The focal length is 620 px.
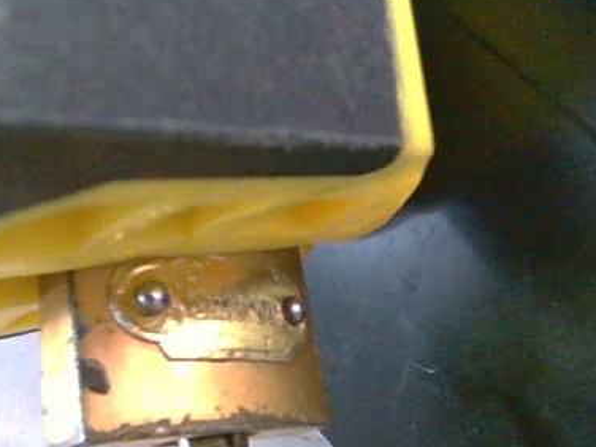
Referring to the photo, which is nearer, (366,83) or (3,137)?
(3,137)

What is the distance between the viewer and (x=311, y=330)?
6.5 centimetres

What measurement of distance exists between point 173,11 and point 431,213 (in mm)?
70

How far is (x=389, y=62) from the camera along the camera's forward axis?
50 millimetres

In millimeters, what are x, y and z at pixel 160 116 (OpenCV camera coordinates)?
(-7, -5, 32)

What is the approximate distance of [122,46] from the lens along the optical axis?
0.102ft

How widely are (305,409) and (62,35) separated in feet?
0.14

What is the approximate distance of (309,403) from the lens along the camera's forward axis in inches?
2.42

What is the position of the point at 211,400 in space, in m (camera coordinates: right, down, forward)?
(-0.008, 0.016, 0.055)

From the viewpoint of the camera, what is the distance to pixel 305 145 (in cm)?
4.0

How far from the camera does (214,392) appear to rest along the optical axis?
0.06 metres

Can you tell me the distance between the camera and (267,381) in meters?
0.06

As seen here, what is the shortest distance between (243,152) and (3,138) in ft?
0.05

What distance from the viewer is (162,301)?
5.4 centimetres

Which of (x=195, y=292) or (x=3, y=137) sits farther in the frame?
(x=195, y=292)

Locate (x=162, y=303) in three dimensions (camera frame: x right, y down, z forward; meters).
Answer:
(-0.012, 0.007, 0.054)

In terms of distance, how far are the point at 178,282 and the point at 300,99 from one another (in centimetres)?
2.3

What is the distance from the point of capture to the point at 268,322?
61 mm

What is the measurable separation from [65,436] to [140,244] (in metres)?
0.02

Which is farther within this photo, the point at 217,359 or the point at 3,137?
the point at 217,359
